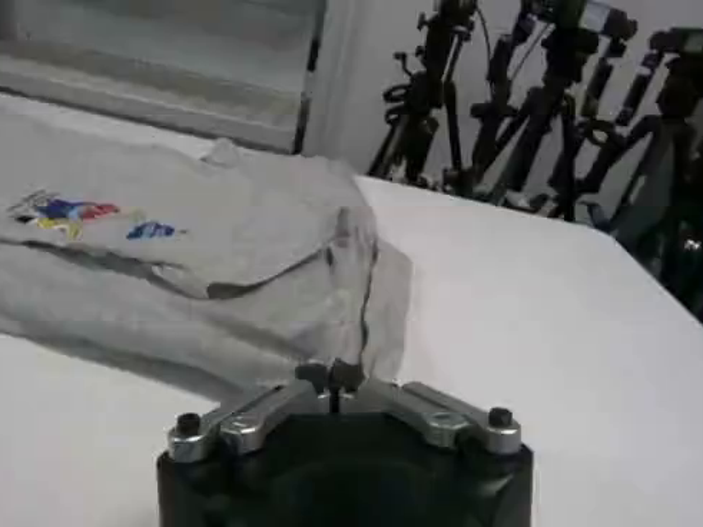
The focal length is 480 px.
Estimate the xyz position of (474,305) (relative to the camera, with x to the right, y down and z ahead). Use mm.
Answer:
(99, 35, 394)

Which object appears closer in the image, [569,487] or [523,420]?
[569,487]

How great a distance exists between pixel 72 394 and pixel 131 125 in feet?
1.595

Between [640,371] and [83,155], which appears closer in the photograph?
[640,371]

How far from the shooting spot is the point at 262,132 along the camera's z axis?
0.984 meters

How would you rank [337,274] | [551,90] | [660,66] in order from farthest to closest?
[660,66] → [551,90] → [337,274]

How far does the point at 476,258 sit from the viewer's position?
47.7 cm

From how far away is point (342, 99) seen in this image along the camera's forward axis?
1.362 metres

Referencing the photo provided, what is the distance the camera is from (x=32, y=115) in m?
0.566

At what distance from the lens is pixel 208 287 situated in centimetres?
31.9

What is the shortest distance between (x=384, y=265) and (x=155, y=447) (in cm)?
23.4

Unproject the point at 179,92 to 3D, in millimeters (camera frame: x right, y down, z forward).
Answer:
(-416, -412, 1120)

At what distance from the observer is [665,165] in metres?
1.114

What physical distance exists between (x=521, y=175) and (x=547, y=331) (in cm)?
86.4

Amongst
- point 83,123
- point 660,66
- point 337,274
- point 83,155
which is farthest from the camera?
point 660,66

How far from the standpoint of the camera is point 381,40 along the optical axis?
1342 millimetres

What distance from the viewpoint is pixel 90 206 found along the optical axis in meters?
0.388

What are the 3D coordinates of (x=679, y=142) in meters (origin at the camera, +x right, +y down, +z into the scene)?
(0.713, -0.263, 1.084)

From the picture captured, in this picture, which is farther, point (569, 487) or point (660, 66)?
point (660, 66)

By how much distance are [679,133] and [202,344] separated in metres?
1.174

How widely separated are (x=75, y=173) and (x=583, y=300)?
0.494 metres

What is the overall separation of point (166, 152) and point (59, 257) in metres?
0.243

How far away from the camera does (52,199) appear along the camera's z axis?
38.5 cm
